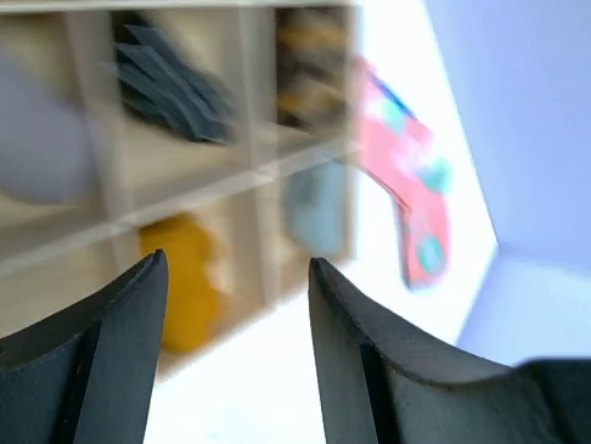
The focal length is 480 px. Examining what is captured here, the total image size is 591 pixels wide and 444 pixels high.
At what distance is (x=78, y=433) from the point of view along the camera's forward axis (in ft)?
0.248

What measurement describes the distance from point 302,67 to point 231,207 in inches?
4.47

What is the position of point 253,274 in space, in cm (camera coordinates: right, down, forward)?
(-3.3, 4.0, 36.9)

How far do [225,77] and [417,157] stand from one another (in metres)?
0.294

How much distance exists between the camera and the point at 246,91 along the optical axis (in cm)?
31.0

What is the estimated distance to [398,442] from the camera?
0.063 meters

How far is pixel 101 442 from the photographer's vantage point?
0.285 ft

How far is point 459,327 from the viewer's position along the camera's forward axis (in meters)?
0.864

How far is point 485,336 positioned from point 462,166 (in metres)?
0.384

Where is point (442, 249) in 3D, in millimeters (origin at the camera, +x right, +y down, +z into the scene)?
(194, 37, 652)

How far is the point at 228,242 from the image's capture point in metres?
0.366

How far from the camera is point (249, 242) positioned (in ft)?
1.177

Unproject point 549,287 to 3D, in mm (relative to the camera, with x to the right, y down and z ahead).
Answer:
(465, 120, 915)

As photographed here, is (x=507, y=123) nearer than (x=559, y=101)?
No

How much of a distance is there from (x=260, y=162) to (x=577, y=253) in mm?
688

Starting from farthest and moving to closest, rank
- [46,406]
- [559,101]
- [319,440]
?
[319,440] → [559,101] → [46,406]

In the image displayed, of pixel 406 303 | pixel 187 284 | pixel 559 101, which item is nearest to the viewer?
pixel 187 284

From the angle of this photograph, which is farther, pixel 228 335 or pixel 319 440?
pixel 319 440

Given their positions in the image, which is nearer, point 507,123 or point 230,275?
point 230,275

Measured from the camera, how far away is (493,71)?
1.805 ft

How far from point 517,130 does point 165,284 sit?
0.585 m

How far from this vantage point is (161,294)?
135mm

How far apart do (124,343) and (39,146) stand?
0.503ft
